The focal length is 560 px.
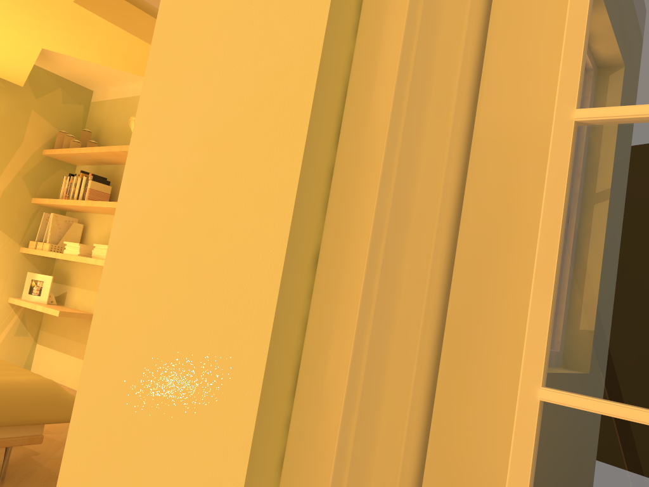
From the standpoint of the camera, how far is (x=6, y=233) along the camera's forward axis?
14.2ft

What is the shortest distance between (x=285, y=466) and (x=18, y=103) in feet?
15.0

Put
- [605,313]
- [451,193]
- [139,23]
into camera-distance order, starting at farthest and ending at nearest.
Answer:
[139,23], [451,193], [605,313]

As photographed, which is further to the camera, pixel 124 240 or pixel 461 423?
pixel 124 240

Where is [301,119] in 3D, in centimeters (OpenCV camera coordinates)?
(-3, -14, 66)

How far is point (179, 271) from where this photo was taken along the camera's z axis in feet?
2.39

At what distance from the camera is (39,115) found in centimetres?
448

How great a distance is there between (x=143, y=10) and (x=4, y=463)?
2.42 meters

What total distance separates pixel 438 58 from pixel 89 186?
12.7 ft

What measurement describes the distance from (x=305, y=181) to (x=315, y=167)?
3 cm

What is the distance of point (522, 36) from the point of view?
28.3 inches

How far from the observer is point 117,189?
4.35 m

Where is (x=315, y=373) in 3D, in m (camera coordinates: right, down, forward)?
(-0.01, 0.15, 0.65)

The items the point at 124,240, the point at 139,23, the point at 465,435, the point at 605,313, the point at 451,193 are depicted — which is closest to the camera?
the point at 605,313

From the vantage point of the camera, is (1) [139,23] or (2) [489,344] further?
(1) [139,23]

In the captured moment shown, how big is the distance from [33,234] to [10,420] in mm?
2732

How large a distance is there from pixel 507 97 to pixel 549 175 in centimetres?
12

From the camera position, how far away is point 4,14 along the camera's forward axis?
2.98 meters

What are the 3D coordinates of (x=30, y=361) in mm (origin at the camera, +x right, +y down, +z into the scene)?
(-2386, 955, 4564)

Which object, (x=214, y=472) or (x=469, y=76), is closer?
(x=214, y=472)

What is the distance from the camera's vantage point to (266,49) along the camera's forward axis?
0.71m

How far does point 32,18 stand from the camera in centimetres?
298

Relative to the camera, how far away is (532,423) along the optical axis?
63 cm
